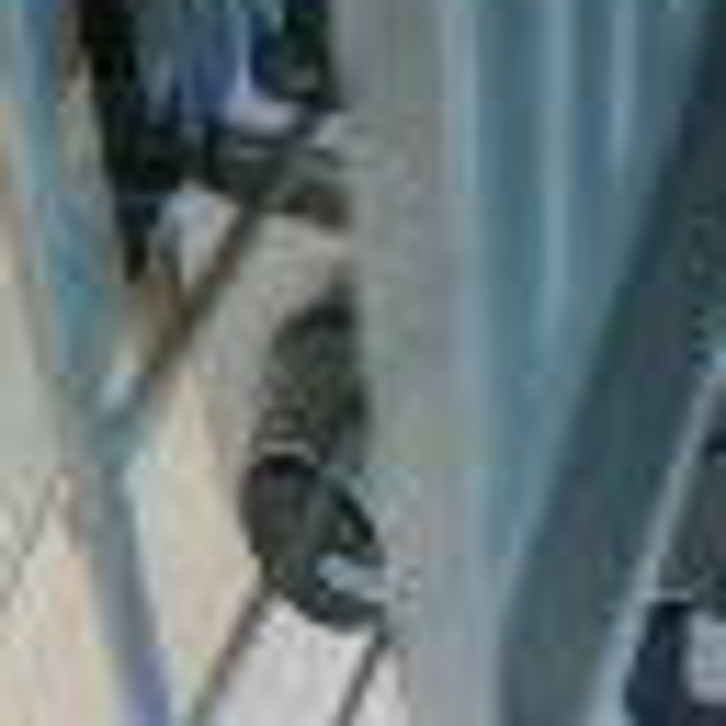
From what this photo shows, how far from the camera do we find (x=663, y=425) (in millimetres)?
178

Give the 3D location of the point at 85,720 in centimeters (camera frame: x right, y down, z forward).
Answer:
(-5.6, 5.4, 28.1)

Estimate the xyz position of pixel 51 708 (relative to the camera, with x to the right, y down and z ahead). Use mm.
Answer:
(-60, 50, 267)

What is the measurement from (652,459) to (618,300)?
1.7 centimetres

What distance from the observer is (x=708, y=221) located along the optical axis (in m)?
0.20

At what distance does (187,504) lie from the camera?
1.024 feet

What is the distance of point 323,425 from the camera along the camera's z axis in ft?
0.76

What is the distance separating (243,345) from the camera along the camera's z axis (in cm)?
25.5

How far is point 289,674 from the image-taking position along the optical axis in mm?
390

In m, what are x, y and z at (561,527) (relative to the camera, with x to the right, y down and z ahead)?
(0.023, 0.015, 0.169)

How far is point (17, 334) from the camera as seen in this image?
23.2cm

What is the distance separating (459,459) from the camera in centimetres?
11.3

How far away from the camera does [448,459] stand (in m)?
0.11

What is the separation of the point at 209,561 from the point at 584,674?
0.587 ft
